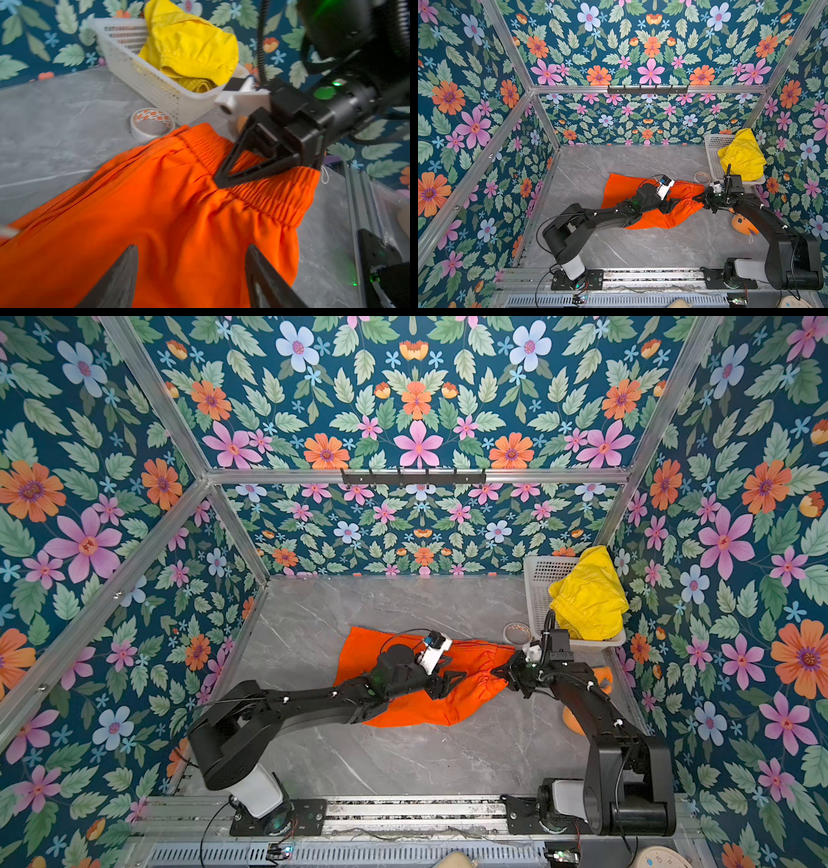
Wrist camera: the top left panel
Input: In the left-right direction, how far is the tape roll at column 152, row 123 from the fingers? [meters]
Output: 0.087 left
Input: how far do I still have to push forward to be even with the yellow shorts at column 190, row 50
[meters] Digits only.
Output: 0.432
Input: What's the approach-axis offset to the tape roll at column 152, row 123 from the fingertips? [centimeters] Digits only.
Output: 31.6
